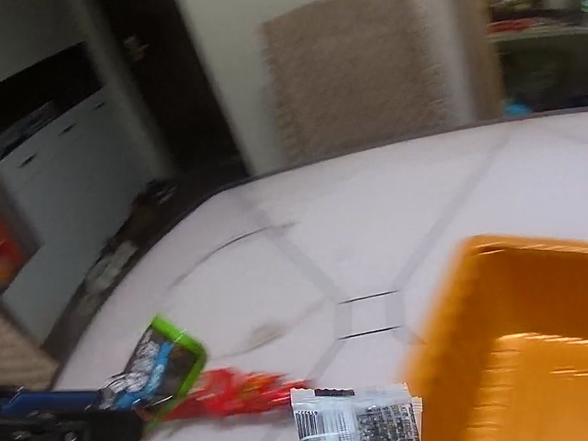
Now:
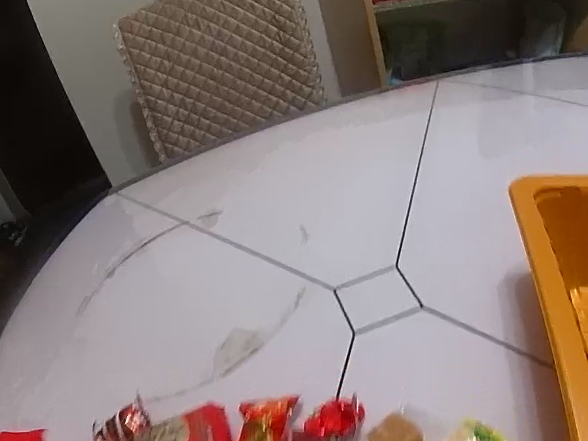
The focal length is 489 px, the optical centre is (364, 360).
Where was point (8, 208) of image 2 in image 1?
[158, 167]
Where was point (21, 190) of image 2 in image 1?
[173, 152]
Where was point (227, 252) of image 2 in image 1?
[286, 260]
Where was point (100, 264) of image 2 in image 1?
[198, 250]
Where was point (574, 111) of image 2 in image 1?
out of view
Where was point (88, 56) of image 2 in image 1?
[235, 50]
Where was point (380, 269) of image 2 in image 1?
[380, 293]
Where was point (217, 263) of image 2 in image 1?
[275, 267]
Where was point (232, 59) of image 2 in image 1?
[362, 70]
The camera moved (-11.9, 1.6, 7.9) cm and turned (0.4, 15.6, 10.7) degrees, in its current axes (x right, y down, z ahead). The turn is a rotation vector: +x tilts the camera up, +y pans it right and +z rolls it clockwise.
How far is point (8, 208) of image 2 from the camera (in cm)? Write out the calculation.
Same point in image 1: (158, 167)
Lens distortion: too large to triangulate
Depth by eye ≈ 234.1 cm
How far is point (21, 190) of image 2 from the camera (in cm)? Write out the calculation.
Same point in image 1: (173, 152)
Lens distortion: too large to triangulate
Depth by eye ≈ 236.4 cm
